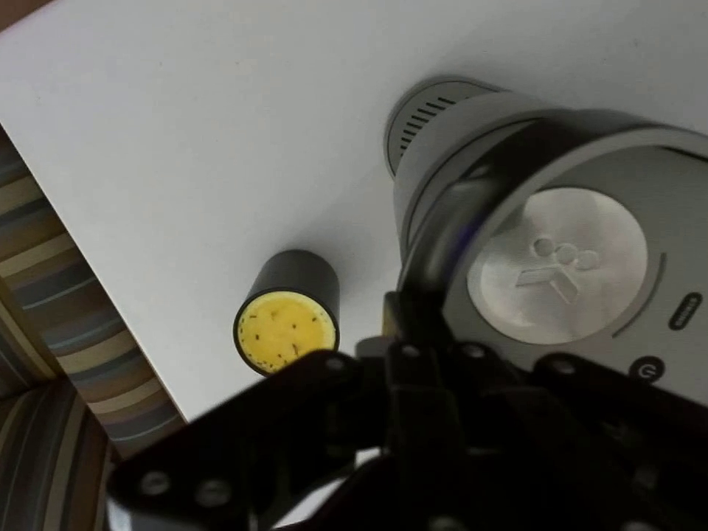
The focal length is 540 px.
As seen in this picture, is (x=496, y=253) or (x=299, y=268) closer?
(x=496, y=253)

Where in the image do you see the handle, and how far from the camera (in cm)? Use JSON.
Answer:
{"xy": [450, 213], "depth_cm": 17.0}

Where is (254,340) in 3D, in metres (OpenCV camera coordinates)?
(-0.086, 0.064, 0.459)

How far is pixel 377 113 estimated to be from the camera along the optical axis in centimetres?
48.3

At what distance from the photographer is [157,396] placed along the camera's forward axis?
2.182 feet

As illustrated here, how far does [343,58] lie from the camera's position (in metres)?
0.466

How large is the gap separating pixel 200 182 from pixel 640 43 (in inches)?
15.59

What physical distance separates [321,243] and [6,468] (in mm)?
606

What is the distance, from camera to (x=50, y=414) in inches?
31.10

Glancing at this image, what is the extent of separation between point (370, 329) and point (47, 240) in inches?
14.91

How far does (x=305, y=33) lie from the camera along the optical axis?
459 millimetres

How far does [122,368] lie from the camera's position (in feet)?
2.136

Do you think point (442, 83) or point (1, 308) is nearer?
point (442, 83)

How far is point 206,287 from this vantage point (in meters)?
0.548

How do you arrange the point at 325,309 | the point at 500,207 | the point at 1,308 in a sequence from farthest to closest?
the point at 1,308, the point at 325,309, the point at 500,207

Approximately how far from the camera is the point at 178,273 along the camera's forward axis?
54.3 cm

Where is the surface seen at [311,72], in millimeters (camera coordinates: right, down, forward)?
(-37, -168, 470)

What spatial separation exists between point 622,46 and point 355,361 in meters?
0.452
